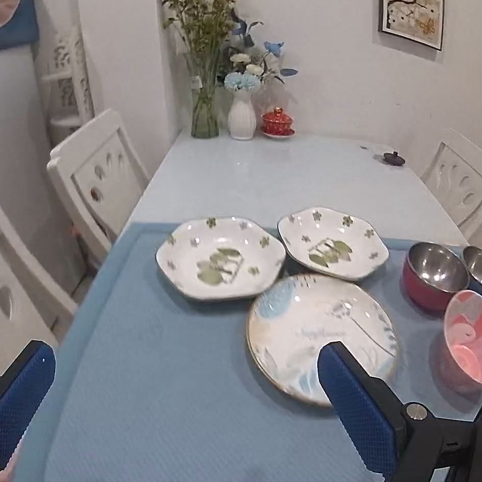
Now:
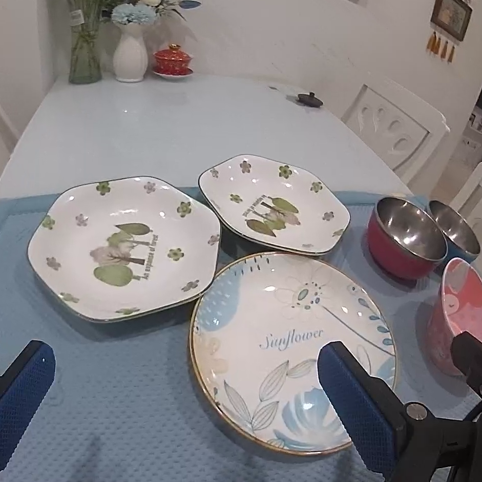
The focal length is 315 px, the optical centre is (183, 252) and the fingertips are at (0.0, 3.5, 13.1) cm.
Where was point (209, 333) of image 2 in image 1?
[263, 319]
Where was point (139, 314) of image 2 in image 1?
[220, 299]
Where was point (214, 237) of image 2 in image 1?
[279, 260]
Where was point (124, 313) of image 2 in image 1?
[211, 296]
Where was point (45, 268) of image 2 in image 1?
[166, 267]
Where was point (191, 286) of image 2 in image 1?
[257, 288]
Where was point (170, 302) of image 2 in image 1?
[241, 294]
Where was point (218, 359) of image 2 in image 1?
[265, 336]
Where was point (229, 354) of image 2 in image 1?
[273, 335]
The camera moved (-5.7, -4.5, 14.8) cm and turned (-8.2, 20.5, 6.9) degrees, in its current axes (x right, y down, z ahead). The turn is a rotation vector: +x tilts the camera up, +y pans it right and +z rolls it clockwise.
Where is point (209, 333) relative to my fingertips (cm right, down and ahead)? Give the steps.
Same point in image 1: (263, 319)
Lens distortion: small
Without the rotation = (263, 319) rotated by (8.2, -20.5, -6.9) degrees = (153, 268)
Parallax in y = 268 - 333 = -65 px
Pixels from centre = 268 - 252 = 16 px
Depth = (focal length * move down - pixels from centre * move ahead) / parallax = (315 * (-4.5) - 16 * 14.8) / (-65) = (-1417.5 - 236.8) / (-65) = -1654.3 / (-65) = 25.5 cm
Right of the camera: about 2.1 cm
Down from the camera: about 6.8 cm
From the fingertips = (right, down, depth) - fingertips = (2.1, 6.8, 25.5) - (0.0, 3.5, 13.1) = (2.1, 3.3, 12.4) cm
Would the fingertips close on that exact spot? no
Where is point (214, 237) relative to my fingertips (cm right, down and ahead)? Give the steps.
Same point in image 1: (279, 260)
Lens distortion: too large to triangulate
Depth by eye: about 31.2 cm
Right of the camera = (x - centre x) * depth / focal length = (214 - 183) * 31.2 / 315 = 3.1 cm
Down from the camera = (y - centre y) * depth / focal length = (237 - 252) * 31.2 / 315 = -1.5 cm
From the fingertips = (right, down, depth) - fingertips = (3.1, -1.5, 31.2) - (0.0, 3.5, 13.1) = (3.1, -5.0, 18.1) cm
Would the fingertips close on that exact spot? no
